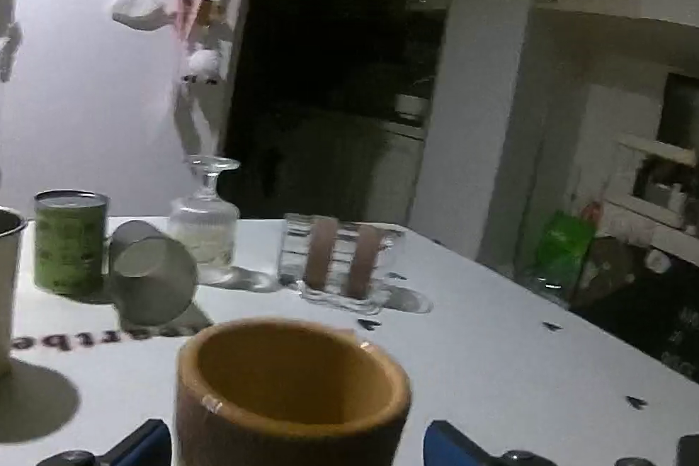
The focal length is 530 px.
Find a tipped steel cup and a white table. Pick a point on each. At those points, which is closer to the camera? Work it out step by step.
Tipped steel cup: at (151, 279), depth ≈ 42.3 cm
White table: at (476, 350), depth ≈ 50.4 cm
Comparison: 42.3 < 50.4
Closer: tipped steel cup
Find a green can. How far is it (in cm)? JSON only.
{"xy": [71, 251], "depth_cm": 44.5}
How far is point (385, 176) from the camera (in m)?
2.410
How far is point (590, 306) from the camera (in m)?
1.656
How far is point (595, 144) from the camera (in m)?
1.863
